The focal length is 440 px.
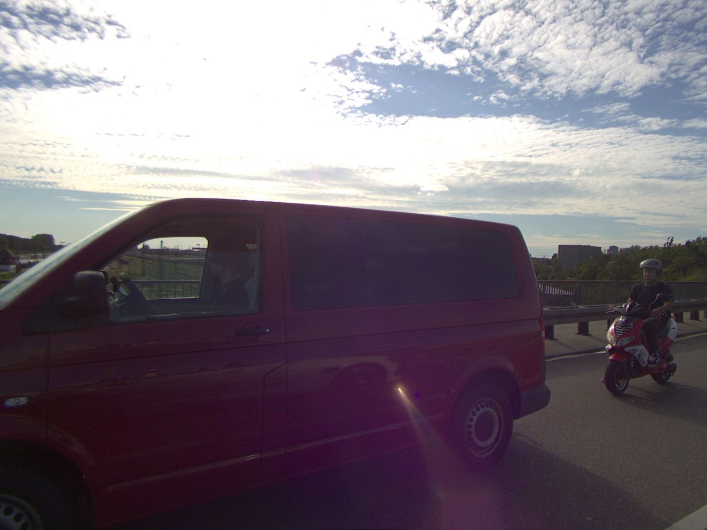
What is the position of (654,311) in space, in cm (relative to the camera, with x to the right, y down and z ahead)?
(390, 57, 555)

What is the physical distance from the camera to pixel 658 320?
19.1 ft

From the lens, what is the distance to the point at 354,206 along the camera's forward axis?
10.0ft

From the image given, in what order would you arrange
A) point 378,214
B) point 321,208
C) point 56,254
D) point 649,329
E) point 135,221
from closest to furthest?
point 56,254
point 135,221
point 321,208
point 378,214
point 649,329

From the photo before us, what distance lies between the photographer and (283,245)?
264 centimetres

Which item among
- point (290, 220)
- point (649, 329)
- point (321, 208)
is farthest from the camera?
point (649, 329)

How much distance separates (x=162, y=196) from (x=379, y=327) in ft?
4.94

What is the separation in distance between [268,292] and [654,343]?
5.66 metres

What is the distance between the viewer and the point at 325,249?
448 cm

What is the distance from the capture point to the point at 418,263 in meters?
3.27

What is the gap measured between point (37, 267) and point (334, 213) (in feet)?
5.24

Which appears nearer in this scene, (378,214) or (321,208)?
(321,208)

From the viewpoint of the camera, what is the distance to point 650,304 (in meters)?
5.92

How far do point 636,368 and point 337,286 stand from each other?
423 cm

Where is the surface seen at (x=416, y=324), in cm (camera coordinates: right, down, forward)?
(44, 40, 300)

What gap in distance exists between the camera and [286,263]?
253cm

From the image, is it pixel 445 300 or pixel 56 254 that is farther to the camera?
pixel 445 300

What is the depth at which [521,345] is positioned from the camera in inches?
141

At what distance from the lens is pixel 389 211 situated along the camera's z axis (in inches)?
122

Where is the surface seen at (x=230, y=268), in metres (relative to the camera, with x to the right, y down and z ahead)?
(-0.75, 0.02, 2.68)

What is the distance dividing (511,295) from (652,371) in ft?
12.8

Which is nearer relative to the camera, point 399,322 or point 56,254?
point 56,254

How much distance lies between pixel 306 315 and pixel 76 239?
1221mm
